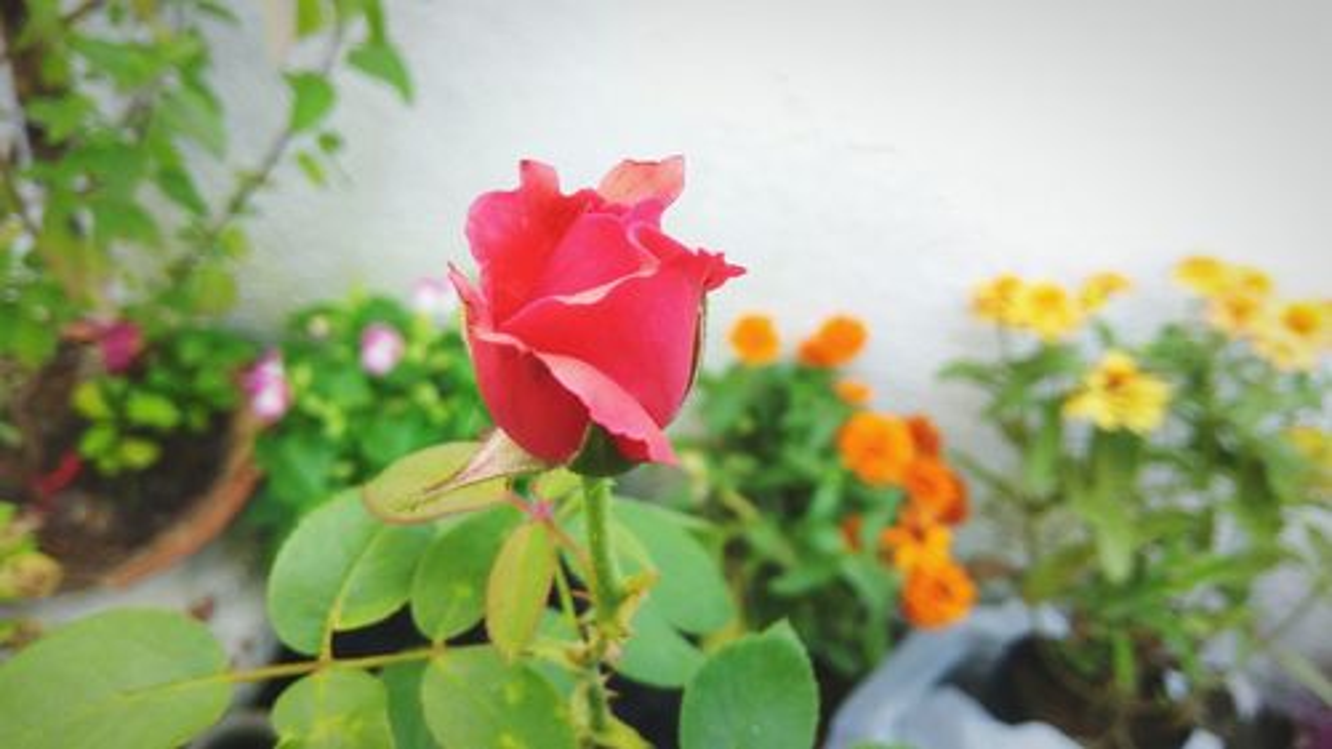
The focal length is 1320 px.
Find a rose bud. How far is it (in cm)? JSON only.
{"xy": [587, 313], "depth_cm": 25.8}
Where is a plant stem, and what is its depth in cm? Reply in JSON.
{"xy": [600, 603], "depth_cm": 30.6}
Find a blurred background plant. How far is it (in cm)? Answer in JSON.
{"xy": [824, 497], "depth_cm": 65.5}
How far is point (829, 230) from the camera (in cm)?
65.7
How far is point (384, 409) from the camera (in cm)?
66.8
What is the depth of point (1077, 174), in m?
0.60
